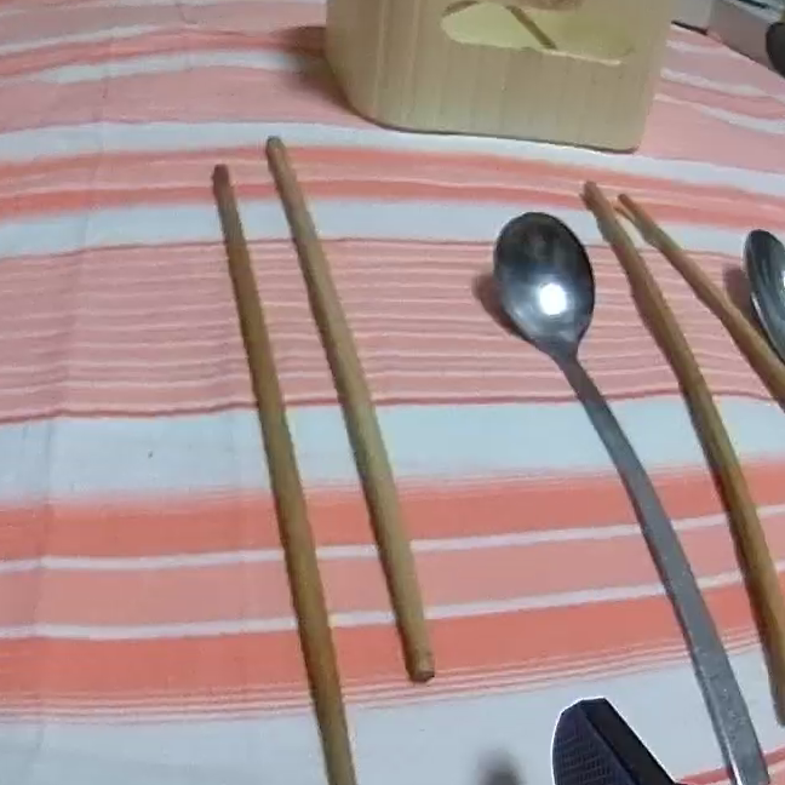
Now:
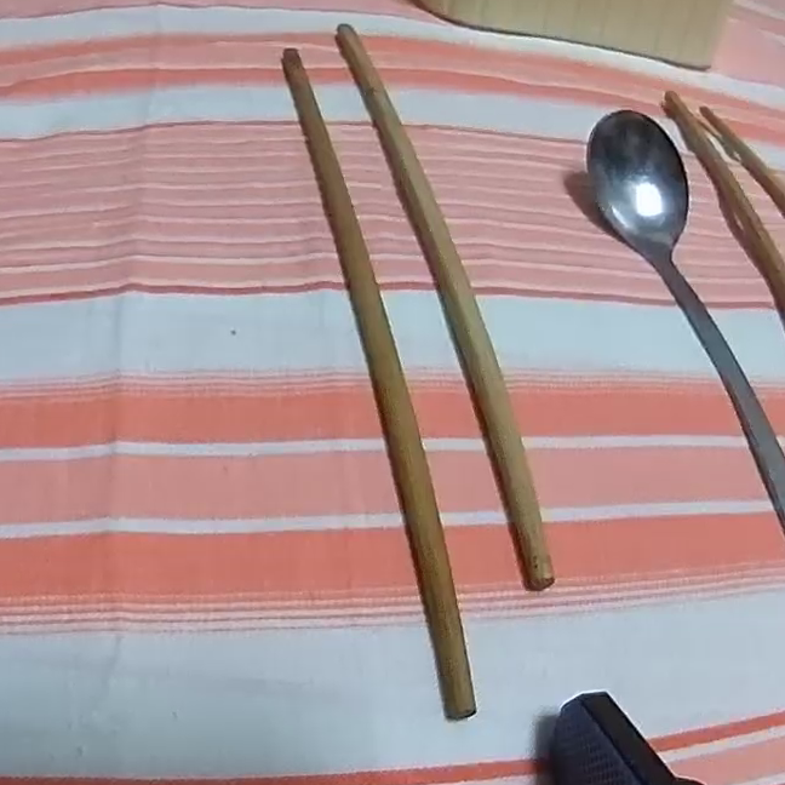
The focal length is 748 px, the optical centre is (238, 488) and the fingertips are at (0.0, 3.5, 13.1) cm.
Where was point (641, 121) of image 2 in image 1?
[546, 223]
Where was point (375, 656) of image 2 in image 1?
[266, 744]
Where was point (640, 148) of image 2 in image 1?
[545, 250]
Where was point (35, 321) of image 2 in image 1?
out of view
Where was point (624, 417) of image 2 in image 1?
[514, 515]
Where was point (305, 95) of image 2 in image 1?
[231, 213]
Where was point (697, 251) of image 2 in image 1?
[604, 343]
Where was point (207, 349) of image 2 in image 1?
[127, 469]
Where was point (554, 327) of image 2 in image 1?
[452, 433]
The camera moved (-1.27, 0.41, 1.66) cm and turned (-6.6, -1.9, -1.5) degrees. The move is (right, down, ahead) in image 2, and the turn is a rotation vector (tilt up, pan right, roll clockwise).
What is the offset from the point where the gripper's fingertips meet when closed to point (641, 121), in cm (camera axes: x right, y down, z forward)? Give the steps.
Match in image 1: (546, 223)
Lens distortion: too large to triangulate
Depth by eye ≈ 16.6 cm
Right of the camera ≈ 11.1 cm
Down from the camera ≈ -10.1 cm
Offset = (right, down, depth) − fingertips = (11.1, -10.1, 16.6) − (0.0, 3.5, 13.1) = (11.1, -13.6, 3.5) cm
Would closing now pinch that exact spot? no
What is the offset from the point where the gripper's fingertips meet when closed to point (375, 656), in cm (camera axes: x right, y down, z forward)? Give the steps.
Match in image 1: (266, 744)
Lens distortion: small
Corrected for the turn = (266, 744) rotated by (6.6, 1.9, 1.5) degrees = (284, 652)
Shift in x = 284 − 375 = -91 px
Pixels from centre = 284 − 238 = 46 px
Depth = (focal length × move right − pixels from centre × move ahead) / shift = (748 × (-1.27) − 46 × 1.66) / (-91) = (-949.96 − 76.36) / (-91) = -1026.32 / (-91) = 11.3 cm
Right of the camera = (x − centre x) × depth / focal length = (375 − 238) × 11.3 / 748 = 2.1 cm
Down from the camera = (y − centre y) × depth / focal length = (656 − 488) × 11.3 / 748 = 2.5 cm
Offset = (right, down, depth) − fingertips = (2.1, 2.5, 11.3) − (0.0, 3.5, 13.1) = (2.1, -1.0, -1.8) cm
Would closing now pinch that exact spot? maybe
